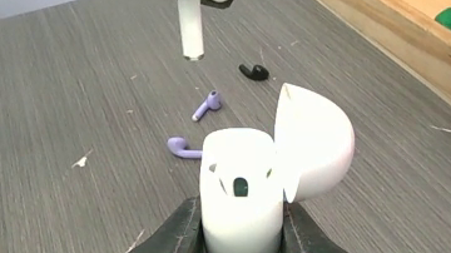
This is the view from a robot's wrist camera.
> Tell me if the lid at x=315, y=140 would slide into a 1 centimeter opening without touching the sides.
No
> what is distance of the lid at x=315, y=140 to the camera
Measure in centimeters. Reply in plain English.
The camera is separated from the lid at x=315, y=140 by 11.9 centimeters.
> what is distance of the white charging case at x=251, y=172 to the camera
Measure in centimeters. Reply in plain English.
In this image, the depth of the white charging case at x=251, y=172 is roughly 11.6 centimeters.
